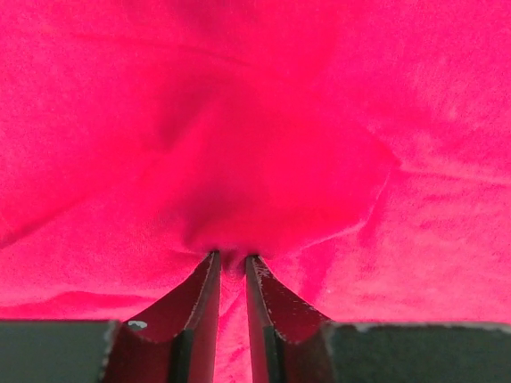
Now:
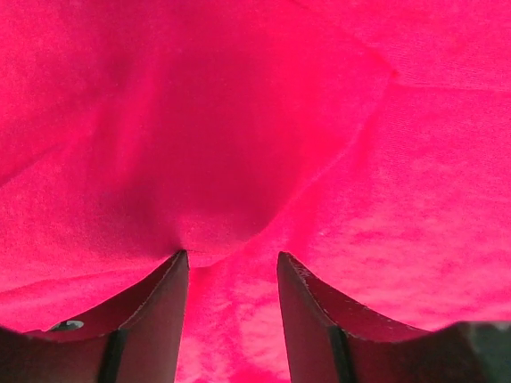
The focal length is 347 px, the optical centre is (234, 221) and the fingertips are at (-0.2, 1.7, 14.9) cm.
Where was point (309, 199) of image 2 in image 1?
[320, 259]
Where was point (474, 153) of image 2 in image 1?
[472, 233]
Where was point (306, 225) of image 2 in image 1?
[316, 283]
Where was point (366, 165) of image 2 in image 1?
[373, 235]
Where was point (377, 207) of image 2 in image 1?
[382, 273]
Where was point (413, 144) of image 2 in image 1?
[416, 221]
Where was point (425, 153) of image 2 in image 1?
[427, 229]
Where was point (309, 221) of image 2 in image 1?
[319, 279]
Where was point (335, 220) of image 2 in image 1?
[343, 280]
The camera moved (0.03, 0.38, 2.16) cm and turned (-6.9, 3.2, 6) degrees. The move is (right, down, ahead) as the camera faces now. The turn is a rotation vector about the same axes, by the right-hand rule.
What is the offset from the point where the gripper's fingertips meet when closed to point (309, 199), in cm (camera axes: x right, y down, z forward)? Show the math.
In image 1: (320, 259)
Lens distortion: small
Without the rotation = (320, 259) rotated by (6.9, -3.2, -6) degrees = (301, 209)
Parallax in y = 209 - 199 = 10 px
Pixels from centre = 209 - 221 = -12 px
Depth = (focal length * move down - pixels from centre * move ahead) / parallax = (347 * 0.38 - (-12) * 2.16) / 10 = (131.86 - (-25.92)) / 10 = 157.78 / 10 = 15.8 cm
Right of the camera = (x - centre x) * depth / focal length = (309 - 234) * 15.8 / 347 = 3.4 cm
Down from the camera = (y - centre y) * depth / focal length = (199 - 221) * 15.8 / 347 = -1.0 cm
From the fingertips = (right, down, depth) - fingertips = (3.4, -1.0, 15.8) - (-0.2, 1.7, 14.9) = (3.6, -2.7, 0.9) cm
Between the fingers? no
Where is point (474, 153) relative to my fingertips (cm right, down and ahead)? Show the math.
In image 1: (472, 233)
Lens distortion: small
Without the rotation = (472, 233) rotated by (6.9, -3.2, -6) degrees = (444, 168)
Parallax in x = 444 - 474 = -30 px
Pixels from centre = 444 - 234 = 210 px
Depth = (focal length * move right - pixels from centre * move ahead) / parallax = (347 * 0.03 - 210 * 2.16) / (-30) = (10.41 - 453.6) / (-30) = -443.19 / (-30) = 14.8 cm
Right of the camera: about 10.5 cm
Down from the camera: about -3.0 cm
From the fingertips = (right, down, depth) - fingertips = (10.5, -3.0, 14.8) - (-0.2, 1.7, 14.9) = (10.7, -4.7, -0.1) cm
Between the fingers? no
